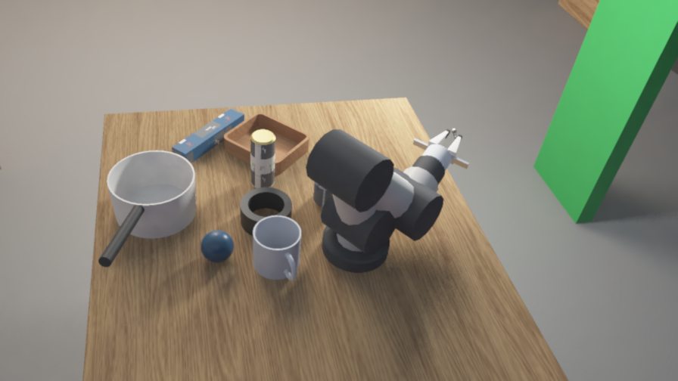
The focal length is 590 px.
How far is the pot at (x=150, y=187) from the spot at (x=386, y=186)? Give it in m.

0.56 m

Quick one: depth of the box at (x=208, y=136)? Give it in m.

1.41 m

Say which is more distant from the camera: the pot at (x=150, y=187) or the spot at (x=596, y=175).

the spot at (x=596, y=175)

